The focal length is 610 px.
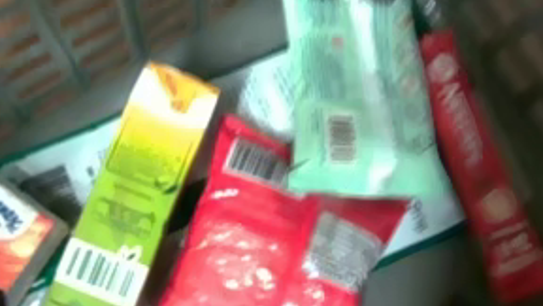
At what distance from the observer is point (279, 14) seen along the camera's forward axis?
14.28 inches

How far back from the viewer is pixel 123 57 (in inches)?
12.63

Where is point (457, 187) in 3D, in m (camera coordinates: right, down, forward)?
(0.104, 0.019, 0.362)

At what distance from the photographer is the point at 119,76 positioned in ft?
1.116

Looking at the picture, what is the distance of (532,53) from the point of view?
0.347 m

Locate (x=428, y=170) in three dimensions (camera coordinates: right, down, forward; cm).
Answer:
(8.1, 0.9, 32.9)

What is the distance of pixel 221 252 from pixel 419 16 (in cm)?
18.9

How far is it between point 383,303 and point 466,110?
119 mm

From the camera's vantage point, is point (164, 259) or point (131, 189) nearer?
point (131, 189)

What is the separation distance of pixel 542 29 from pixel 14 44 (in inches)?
10.46

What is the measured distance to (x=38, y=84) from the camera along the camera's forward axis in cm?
28.9

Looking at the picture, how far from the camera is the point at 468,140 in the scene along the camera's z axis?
36.2 cm

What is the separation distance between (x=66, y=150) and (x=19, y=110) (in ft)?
0.117

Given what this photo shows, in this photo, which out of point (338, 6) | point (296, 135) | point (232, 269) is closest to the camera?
point (232, 269)

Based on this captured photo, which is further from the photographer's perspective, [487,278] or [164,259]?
[487,278]

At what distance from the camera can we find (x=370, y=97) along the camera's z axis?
1.095 feet

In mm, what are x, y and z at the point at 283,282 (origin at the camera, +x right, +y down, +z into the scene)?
(5, 61, 301)

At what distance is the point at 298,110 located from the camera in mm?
323

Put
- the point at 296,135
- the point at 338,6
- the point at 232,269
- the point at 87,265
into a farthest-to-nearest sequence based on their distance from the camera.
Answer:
the point at 338,6
the point at 296,135
the point at 232,269
the point at 87,265

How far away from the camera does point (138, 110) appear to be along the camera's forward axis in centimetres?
28.4

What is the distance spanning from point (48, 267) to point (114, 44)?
0.121m

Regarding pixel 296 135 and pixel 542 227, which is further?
pixel 542 227

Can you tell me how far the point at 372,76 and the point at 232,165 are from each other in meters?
0.093
